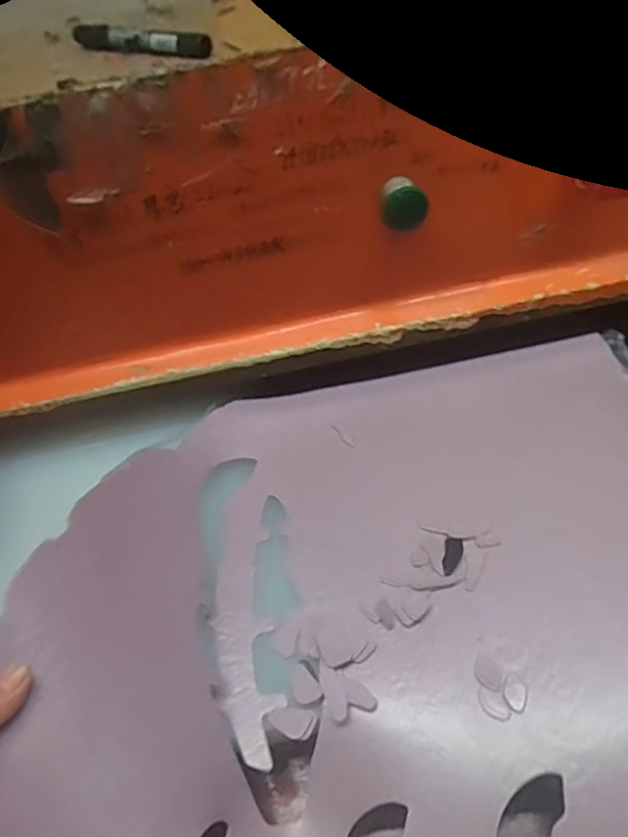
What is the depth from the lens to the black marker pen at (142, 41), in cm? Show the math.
Opposite edges: (72, 34), (212, 47)
Actual span across the view ≈ 9.6 cm
Apparent span = sqrt((212 - 72)^2 + (47 - 34)^2) = 141 px
Focal length ≈ 590 px
Depth = focal length * actual span / apparent span = 590 * 9.6 / 141 = 40.2 cm
